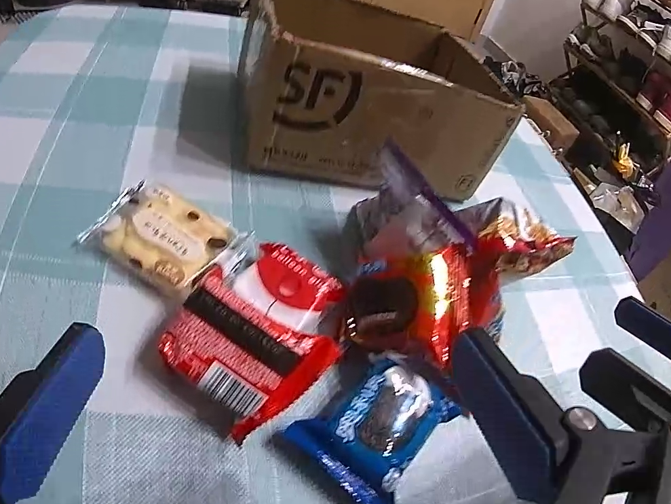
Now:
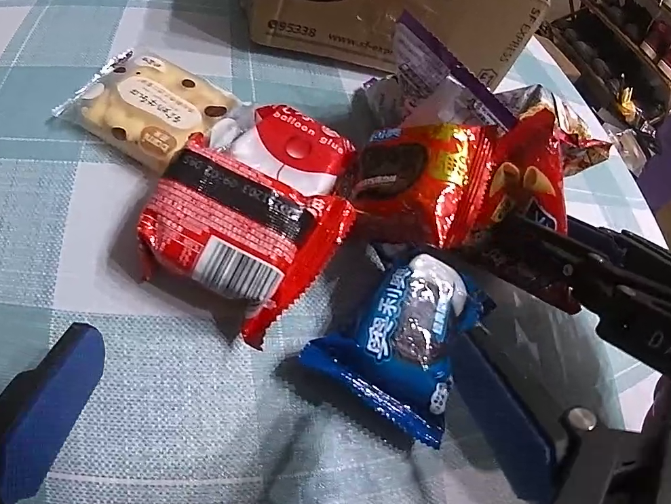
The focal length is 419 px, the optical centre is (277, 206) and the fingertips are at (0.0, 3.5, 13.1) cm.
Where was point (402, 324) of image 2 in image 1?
[369, 418]
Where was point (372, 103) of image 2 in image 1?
[360, 220]
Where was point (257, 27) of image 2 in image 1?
[254, 153]
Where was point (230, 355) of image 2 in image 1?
[229, 448]
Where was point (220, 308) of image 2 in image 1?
[218, 412]
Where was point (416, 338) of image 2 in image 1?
[378, 431]
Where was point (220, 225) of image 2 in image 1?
[222, 354]
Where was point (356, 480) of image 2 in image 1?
out of view
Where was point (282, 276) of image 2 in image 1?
[266, 398]
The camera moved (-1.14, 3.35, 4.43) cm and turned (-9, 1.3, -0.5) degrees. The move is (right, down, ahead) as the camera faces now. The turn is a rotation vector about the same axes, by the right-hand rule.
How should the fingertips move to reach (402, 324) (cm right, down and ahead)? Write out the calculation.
Same point in image 1: (369, 418)
Lens distortion: noticeable, but triangulation still works here
Without the rotation = (369, 418) rotated by (9, -1.3, 0.5) degrees = (352, 341)
Parallax in x = 352 - 402 = -50 px
Pixels from centre = 352 - 277 = 75 px
Depth = (focal length * move right - pixels from centre * move ahead) / parallax = (419 * (-1.14) - 75 * 4.43) / (-50) = (-477.66 - 332.25) / (-50) = -809.91 / (-50) = 16.2 cm
Right of the camera ≈ 5.1 cm
Down from the camera ≈ 4.8 cm
From the fingertips = (right, down, depth) - fingertips = (5.1, 4.8, 16.2) - (0.0, 3.5, 13.1) = (5.1, 1.3, 3.1) cm
Between the fingers? no
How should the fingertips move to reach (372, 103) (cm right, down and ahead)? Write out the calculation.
Same point in image 1: (360, 220)
Lens distortion: too large to triangulate
Estimated depth ≈ 28.3 cm
Right of the camera ≈ 6.6 cm
Down from the camera ≈ -7.2 cm
From the fingertips = (right, down, depth) - fingertips = (6.6, -7.2, 28.3) - (0.0, 3.5, 13.1) = (6.6, -10.7, 15.2) cm
Between the fingers? no
